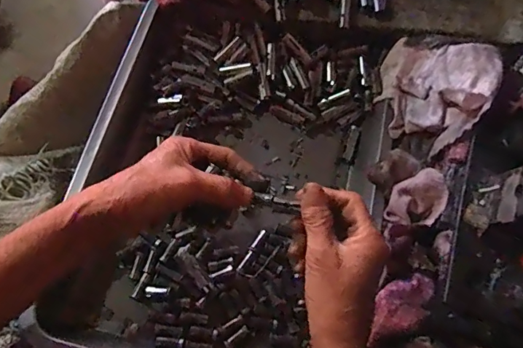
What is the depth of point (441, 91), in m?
0.389
